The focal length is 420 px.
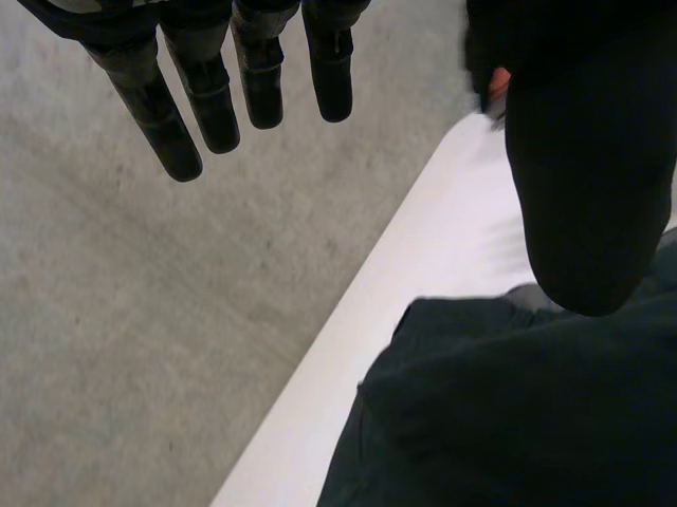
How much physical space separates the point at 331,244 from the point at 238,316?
0.730 feet

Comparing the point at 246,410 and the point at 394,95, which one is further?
the point at 394,95

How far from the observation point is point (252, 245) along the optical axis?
725mm

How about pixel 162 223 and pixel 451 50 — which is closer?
pixel 162 223

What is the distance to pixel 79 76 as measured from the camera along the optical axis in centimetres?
63.4

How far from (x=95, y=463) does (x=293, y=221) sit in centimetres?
47.7

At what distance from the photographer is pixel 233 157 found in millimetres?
734

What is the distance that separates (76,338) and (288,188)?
0.42 metres

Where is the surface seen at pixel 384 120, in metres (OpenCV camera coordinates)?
(0.098, -0.298, 0.907)

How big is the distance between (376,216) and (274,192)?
21.8cm

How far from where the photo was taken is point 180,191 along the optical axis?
68.3cm

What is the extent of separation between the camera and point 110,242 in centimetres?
62.2

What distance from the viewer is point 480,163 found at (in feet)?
2.21

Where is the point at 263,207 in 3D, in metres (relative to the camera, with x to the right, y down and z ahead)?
(-0.136, -0.089, 0.747)

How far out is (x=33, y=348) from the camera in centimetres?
55.7

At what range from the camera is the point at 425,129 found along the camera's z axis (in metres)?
0.96

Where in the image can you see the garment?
[508, 413]
